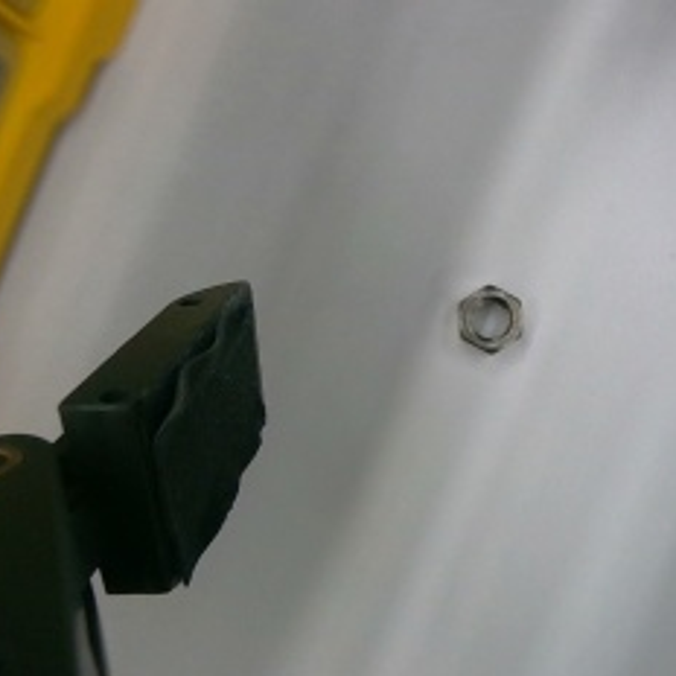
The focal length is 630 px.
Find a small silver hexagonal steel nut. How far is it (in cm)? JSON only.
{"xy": [490, 301], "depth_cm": 21.6}
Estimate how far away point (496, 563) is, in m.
0.219
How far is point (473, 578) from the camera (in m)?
0.219
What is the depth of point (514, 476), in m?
0.219
